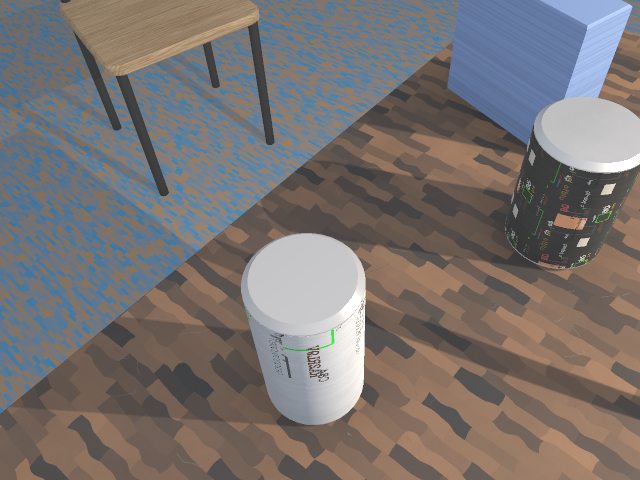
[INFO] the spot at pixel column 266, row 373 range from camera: 35.3 cm
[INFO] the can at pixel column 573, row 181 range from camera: 38.2 cm
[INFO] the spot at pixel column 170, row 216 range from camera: 175.0 cm
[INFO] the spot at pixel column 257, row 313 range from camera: 30.0 cm
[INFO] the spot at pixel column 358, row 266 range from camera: 31.5 cm
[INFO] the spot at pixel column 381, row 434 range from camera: 38.0 cm
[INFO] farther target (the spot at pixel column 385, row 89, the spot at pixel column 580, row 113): the spot at pixel column 385, row 89
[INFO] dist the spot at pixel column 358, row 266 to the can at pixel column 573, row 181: 16.6 cm
